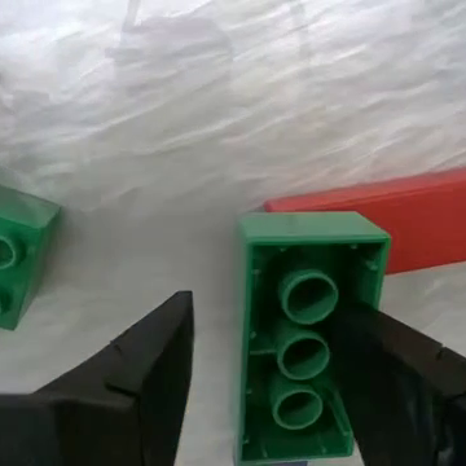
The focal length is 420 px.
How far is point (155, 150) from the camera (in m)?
0.121
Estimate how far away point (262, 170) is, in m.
0.126
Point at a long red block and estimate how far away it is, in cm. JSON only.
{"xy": [456, 215], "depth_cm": 11.7}
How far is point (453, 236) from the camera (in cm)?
11.9
